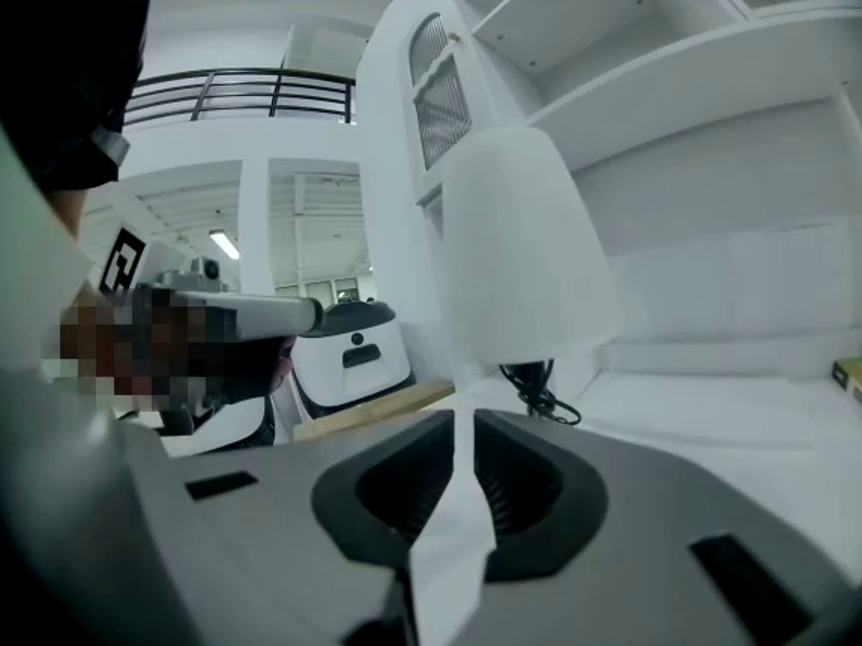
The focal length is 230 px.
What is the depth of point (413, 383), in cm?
111.6
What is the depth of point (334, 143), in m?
1.660
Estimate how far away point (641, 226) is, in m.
0.385
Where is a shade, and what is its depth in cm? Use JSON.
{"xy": [529, 272], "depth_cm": 13.6}
